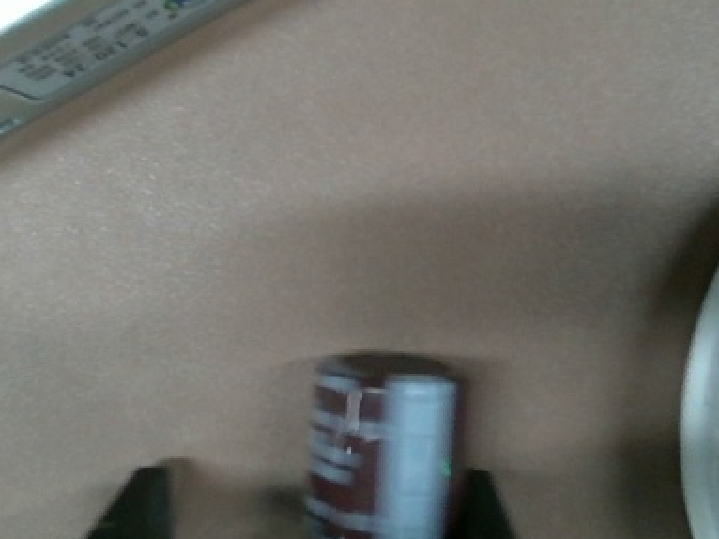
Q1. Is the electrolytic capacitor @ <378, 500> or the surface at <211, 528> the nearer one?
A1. The electrolytic capacitor @ <378, 500>.

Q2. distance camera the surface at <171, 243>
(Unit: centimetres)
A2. 15.6 centimetres.

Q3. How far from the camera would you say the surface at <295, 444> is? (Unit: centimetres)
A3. 15.6 centimetres.

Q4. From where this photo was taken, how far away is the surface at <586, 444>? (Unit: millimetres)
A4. 153 millimetres.

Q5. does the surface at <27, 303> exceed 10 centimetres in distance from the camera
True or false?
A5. True.

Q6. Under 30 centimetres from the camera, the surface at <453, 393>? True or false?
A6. True.

